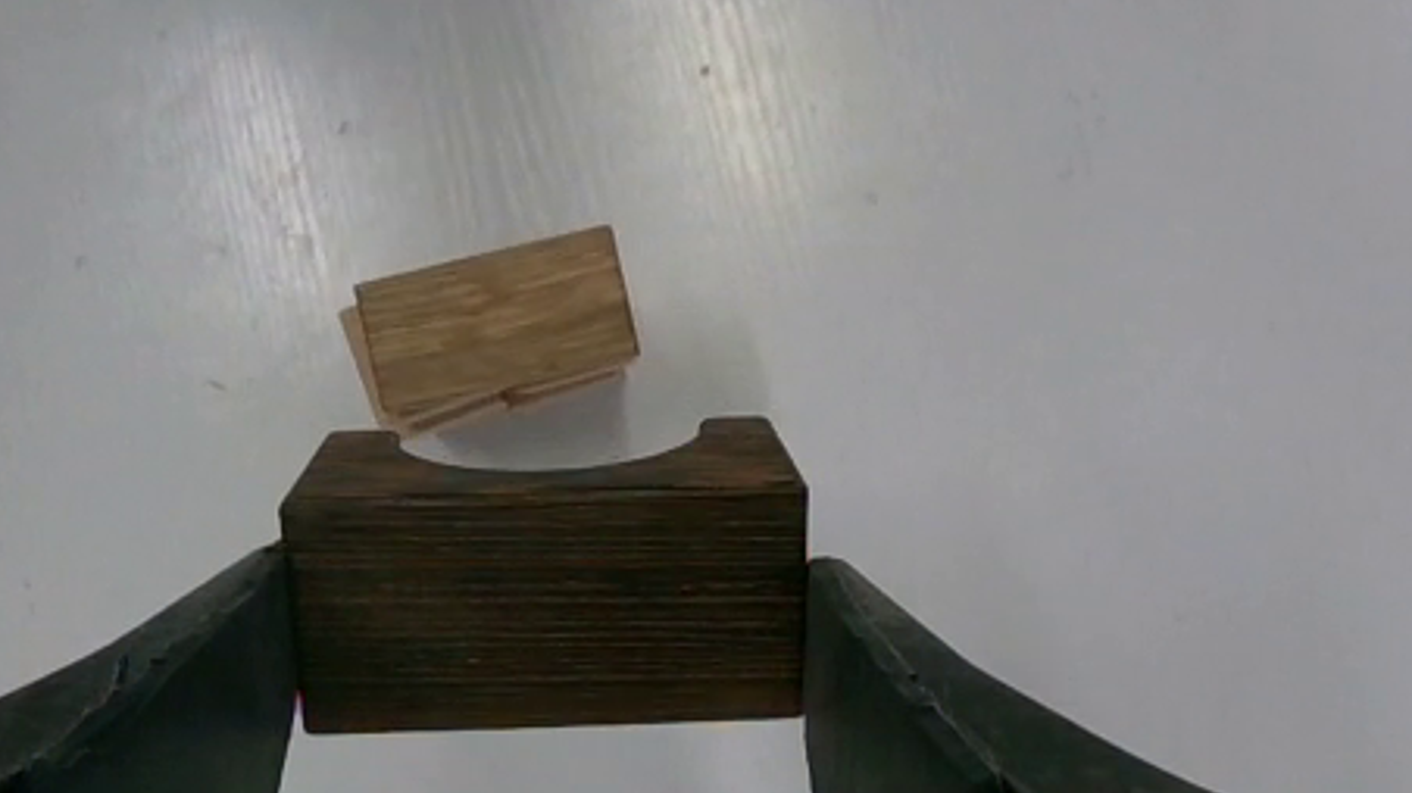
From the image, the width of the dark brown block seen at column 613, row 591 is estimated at 0.030 m.
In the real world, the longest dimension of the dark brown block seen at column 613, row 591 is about 0.058 m.
